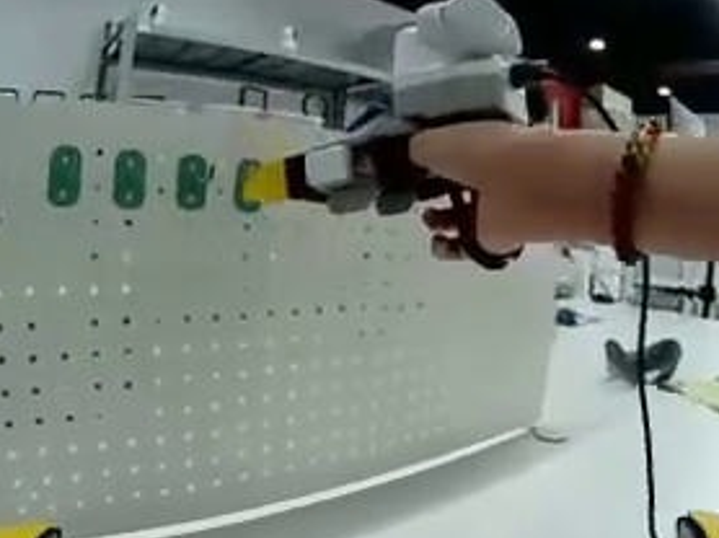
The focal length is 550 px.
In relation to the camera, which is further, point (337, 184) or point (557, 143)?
point (337, 184)

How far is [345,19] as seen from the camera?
3.33 meters

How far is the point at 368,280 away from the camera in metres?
0.54

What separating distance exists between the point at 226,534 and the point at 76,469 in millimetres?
153

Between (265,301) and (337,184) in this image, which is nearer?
(337,184)

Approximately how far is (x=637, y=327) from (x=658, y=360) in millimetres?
660

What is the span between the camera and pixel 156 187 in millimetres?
404

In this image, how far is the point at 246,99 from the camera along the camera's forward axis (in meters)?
3.00

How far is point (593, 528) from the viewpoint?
1.570 ft

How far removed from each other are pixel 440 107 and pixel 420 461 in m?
0.46

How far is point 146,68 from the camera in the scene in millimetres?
2582

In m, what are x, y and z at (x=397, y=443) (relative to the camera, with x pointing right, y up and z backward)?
(0.042, -0.196, -0.593)

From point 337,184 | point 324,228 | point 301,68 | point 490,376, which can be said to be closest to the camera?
point 337,184

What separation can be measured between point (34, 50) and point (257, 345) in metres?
2.61

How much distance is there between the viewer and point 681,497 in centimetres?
52.2

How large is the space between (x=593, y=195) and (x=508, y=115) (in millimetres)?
86

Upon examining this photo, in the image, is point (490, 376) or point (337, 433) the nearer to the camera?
point (337, 433)

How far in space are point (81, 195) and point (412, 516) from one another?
42.6cm

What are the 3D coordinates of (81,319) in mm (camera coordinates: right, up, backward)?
(-212, -38, -379)

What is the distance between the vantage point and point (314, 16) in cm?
319.6

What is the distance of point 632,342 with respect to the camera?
1.37 metres

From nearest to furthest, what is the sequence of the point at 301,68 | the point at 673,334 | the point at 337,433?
1. the point at 337,433
2. the point at 673,334
3. the point at 301,68

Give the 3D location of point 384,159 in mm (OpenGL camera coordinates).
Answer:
(14, 64, -312)
